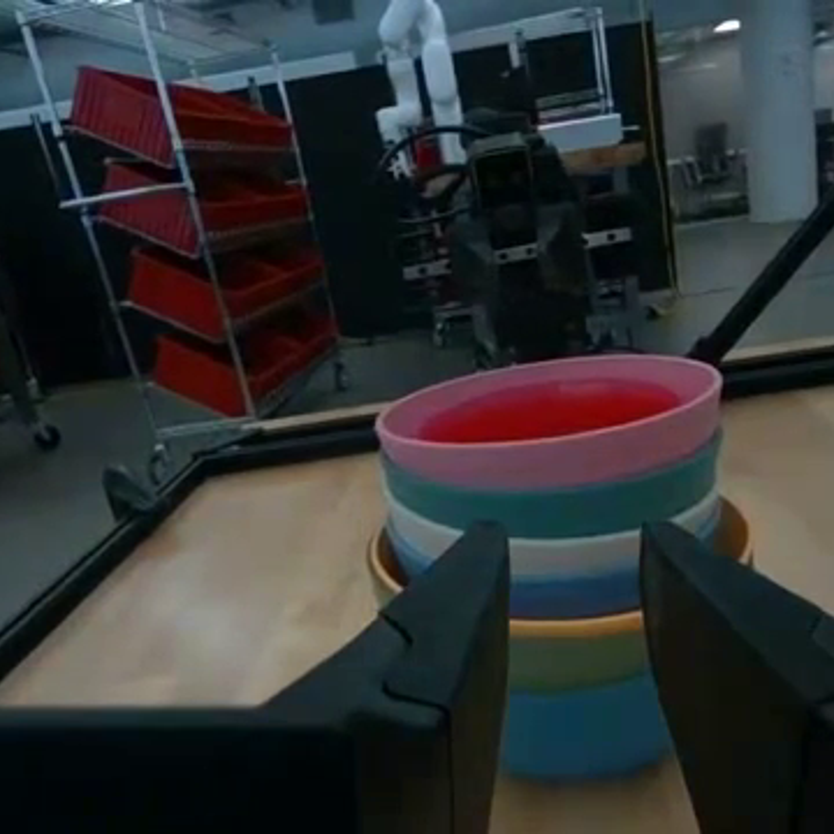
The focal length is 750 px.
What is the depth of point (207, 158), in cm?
284.4
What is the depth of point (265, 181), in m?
3.462
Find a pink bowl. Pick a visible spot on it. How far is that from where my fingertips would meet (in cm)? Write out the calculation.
Where the fingertips would meet: at (585, 555), depth ≈ 11.0 cm
Pink bowl: at (661, 427), depth ≈ 25.2 cm
Forward = object depth − fingertip depth = 25.2 − 11.0 = 14.2 cm
Right of the fingertips ≈ 3.9 cm
Down from the fingertips ≈ -1.8 cm
Total distance = √(forward² + right² + down²) = √(14.2² + 3.9² + (-1.8)²) = 14.8 cm
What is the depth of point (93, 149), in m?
3.029
